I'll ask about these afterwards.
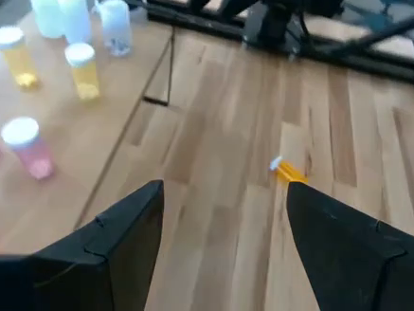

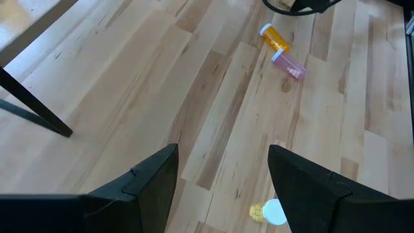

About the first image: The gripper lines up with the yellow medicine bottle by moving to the left.
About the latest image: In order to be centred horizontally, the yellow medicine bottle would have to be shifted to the left.
